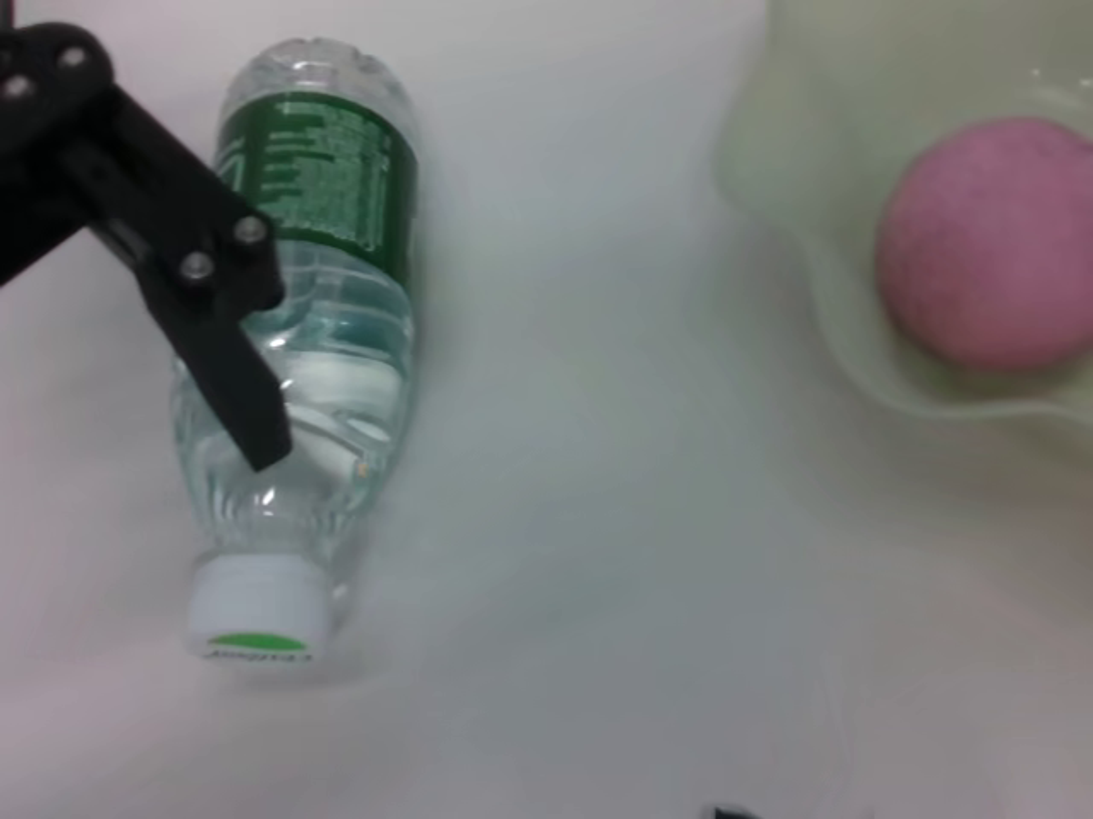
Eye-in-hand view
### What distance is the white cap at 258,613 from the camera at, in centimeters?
22.4

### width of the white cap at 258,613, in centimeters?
3.1

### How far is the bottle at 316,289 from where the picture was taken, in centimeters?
25.4

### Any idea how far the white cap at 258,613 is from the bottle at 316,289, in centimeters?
8.0

